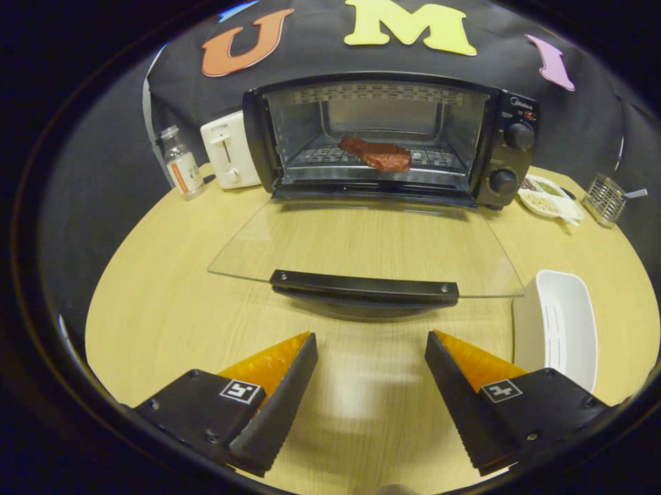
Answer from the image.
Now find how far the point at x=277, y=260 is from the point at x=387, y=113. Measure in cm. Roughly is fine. 40 cm
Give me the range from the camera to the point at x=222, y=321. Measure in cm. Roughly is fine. 18 cm
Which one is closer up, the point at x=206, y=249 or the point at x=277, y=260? the point at x=277, y=260
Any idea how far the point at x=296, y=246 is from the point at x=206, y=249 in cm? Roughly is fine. 14 cm
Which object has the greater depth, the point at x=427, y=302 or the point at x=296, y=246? the point at x=296, y=246
